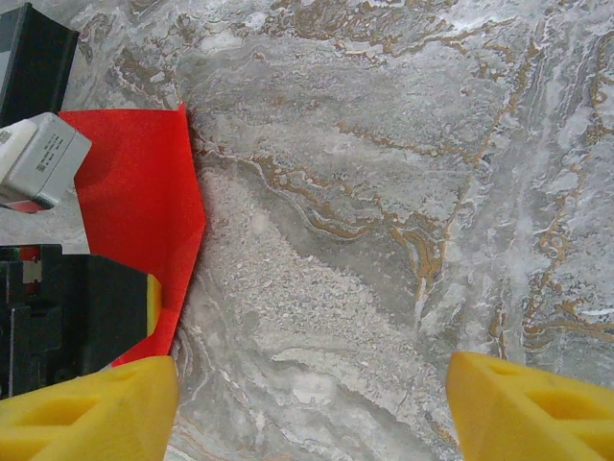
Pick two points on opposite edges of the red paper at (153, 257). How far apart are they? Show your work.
Actual span: about 15.2 cm
Edges: (122, 109), (171, 341)
Apparent span = sqrt((171 - 122)^2 + (341 - 109)^2) = 237 px
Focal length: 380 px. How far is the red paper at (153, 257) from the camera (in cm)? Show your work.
Distance = focal length * actual span / apparent span = 380 * 15.2 / 237 = 24.4 cm
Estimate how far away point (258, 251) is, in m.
0.214
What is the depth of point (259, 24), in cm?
24.1
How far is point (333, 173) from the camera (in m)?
0.198
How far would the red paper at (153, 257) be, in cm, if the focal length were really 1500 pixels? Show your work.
Distance = focal length * actual span / apparent span = 1500 * 15.2 / 237 = 96.2 cm
